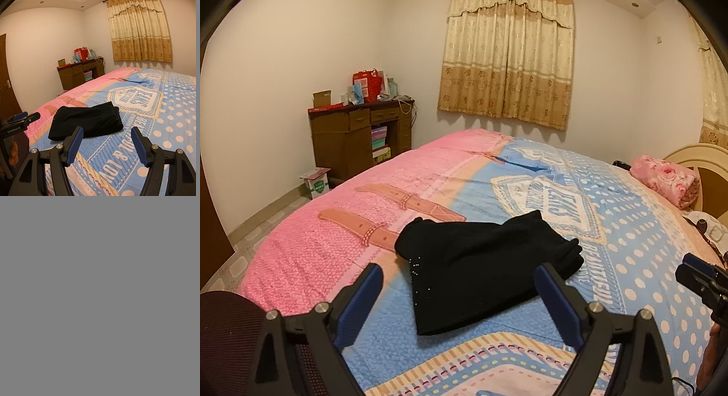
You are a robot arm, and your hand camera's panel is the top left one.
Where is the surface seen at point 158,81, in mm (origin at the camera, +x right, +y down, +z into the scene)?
(529, -159, 690)

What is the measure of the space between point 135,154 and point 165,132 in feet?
0.468

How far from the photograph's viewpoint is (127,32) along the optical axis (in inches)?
69.73

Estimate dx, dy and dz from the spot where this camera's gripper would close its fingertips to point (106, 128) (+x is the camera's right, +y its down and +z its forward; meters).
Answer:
(0.014, 0.059, 0.175)

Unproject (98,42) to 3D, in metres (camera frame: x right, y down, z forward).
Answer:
(-0.011, -1.664, 2.388)

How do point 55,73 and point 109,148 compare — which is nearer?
point 109,148

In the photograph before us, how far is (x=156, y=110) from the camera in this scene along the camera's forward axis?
360 mm

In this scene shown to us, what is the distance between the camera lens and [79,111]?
38.3cm

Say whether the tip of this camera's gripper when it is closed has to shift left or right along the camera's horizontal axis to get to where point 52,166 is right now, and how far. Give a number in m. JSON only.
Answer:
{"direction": "left", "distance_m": 0.051}

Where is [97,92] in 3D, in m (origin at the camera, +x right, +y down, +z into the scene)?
(-0.006, -0.038, 0.615)

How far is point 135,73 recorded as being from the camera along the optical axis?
3.244ft

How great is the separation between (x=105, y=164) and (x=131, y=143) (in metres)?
0.106

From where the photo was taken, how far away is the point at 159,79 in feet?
2.368

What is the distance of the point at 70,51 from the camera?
2276 mm

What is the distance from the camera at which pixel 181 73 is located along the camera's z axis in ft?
4.563

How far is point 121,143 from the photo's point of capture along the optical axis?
258 mm

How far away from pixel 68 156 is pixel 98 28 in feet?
9.758

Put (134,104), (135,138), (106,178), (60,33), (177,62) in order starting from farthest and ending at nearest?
(60,33) > (177,62) > (134,104) > (106,178) > (135,138)

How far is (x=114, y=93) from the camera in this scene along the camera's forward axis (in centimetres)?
57.5

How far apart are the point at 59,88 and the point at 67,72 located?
560 mm

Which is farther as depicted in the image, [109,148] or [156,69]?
[156,69]

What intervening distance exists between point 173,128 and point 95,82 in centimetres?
66.3

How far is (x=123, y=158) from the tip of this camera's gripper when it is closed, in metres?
0.156

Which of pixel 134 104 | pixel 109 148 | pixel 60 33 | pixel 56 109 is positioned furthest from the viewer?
pixel 60 33

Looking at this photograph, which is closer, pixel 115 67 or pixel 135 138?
pixel 135 138

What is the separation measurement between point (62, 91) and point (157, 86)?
2092mm

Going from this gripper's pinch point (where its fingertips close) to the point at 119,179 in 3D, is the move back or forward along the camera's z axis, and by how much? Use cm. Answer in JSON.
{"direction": "forward", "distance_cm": 3.1}
